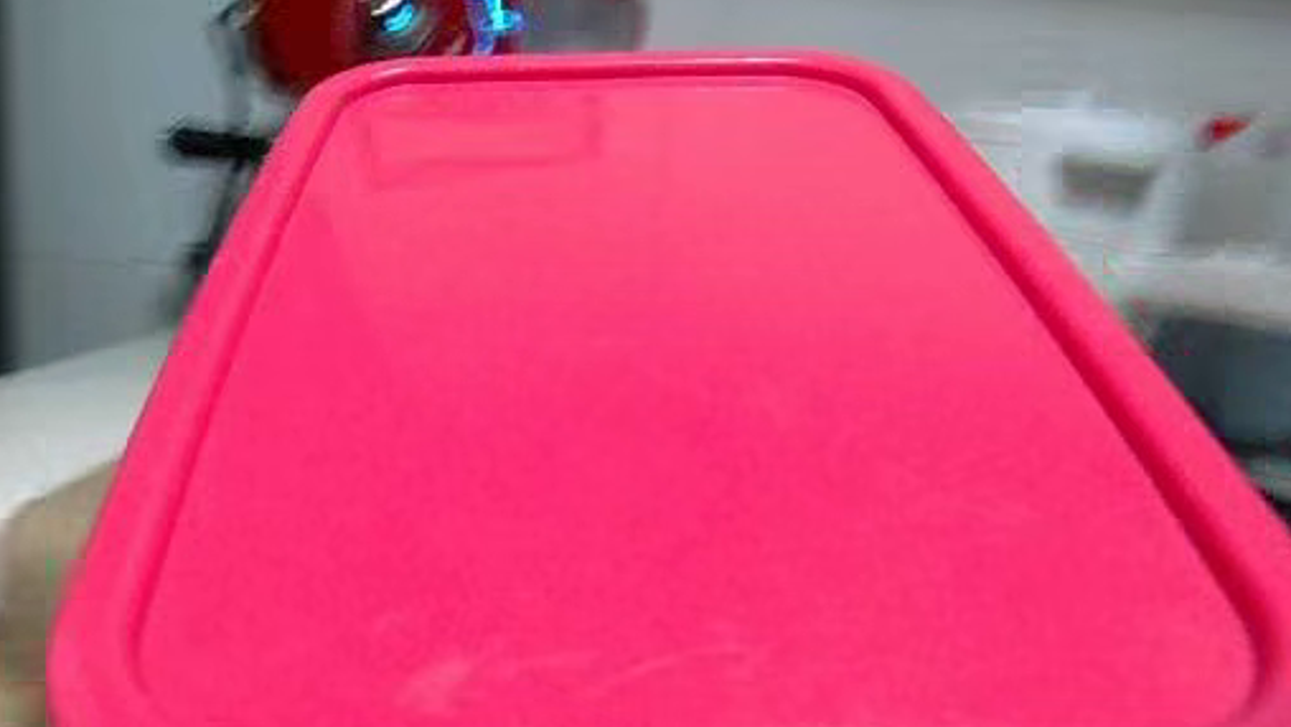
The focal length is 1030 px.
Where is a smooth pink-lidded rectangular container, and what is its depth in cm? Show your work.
Pixel: (689, 504)
Edge pixels: (102, 512), (1271, 512)
Span in pixels = 1271 − 102 = 1169 px
Real span ≈ 6.8 cm
Depth = focal length × real span / span in pixels = 1030 × 6.8 / 1169 = 6.0 cm
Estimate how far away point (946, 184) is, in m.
0.082
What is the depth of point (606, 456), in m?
0.064
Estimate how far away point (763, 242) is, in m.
0.079
